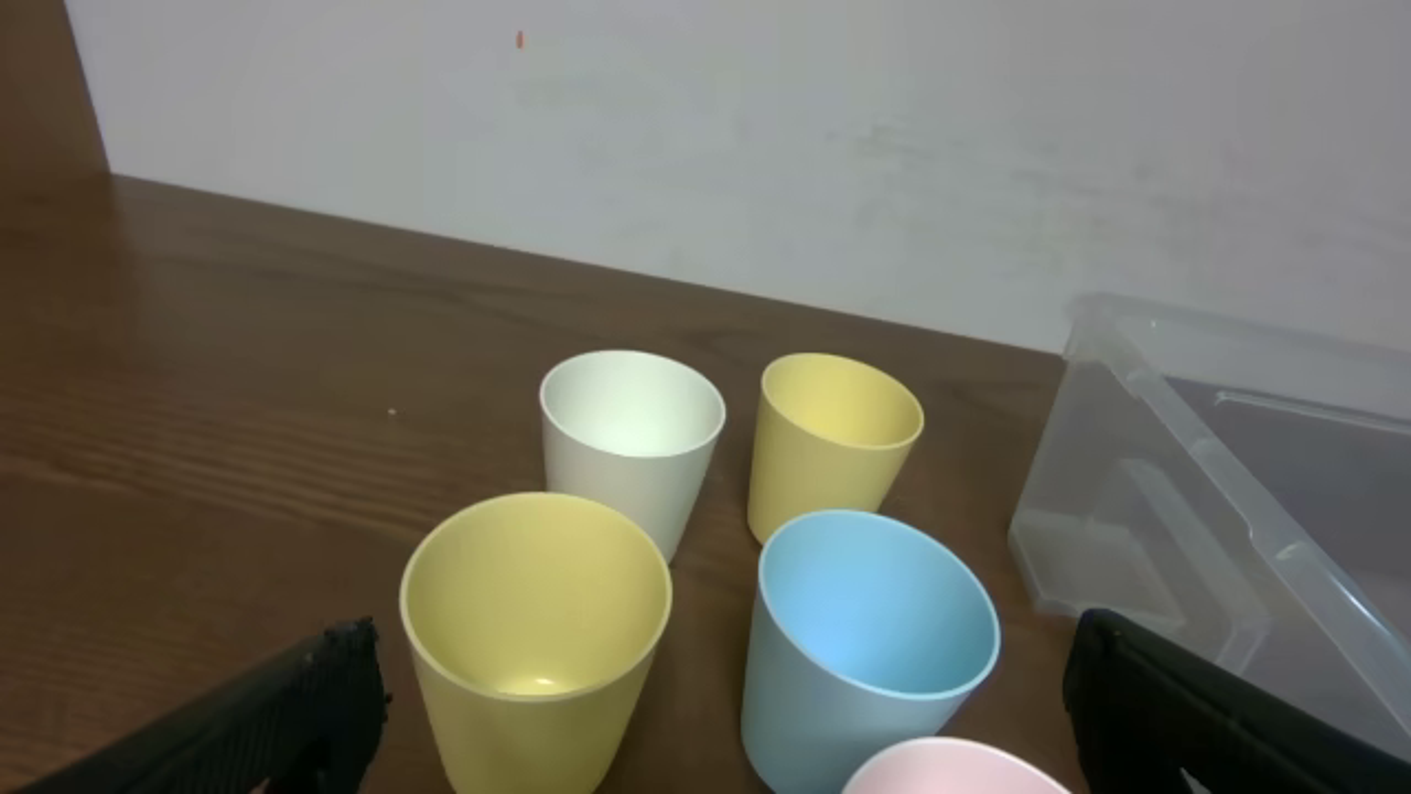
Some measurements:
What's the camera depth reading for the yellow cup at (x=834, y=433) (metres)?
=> Roughly 0.362 m.
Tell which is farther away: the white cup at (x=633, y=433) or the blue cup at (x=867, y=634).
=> The white cup.
